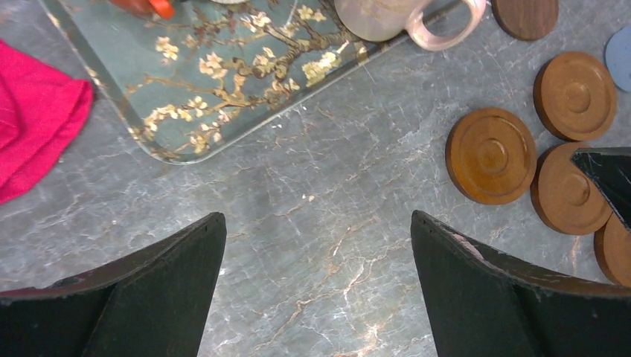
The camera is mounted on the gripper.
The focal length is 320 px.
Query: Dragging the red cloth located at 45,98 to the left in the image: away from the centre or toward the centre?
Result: away from the centre
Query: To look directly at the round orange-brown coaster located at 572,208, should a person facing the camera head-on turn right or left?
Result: left
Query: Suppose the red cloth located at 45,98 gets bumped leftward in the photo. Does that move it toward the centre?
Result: no
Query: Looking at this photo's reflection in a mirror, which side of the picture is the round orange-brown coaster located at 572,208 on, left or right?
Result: left
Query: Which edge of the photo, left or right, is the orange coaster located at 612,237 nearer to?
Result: right
